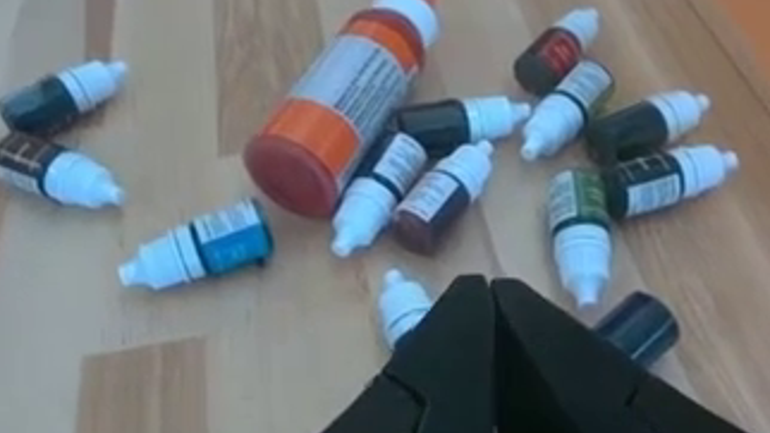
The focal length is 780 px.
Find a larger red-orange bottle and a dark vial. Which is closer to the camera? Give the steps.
Larger red-orange bottle: at (307, 147), depth ≈ 25.0 cm
Dark vial: at (546, 61), depth ≈ 29.6 cm
Depths: 25.0 < 29.6
Closer: larger red-orange bottle
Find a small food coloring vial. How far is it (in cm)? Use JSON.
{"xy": [37, 166], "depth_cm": 26.4}
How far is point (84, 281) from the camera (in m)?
0.254
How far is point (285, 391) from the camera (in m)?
0.228
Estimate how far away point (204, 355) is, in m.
0.236
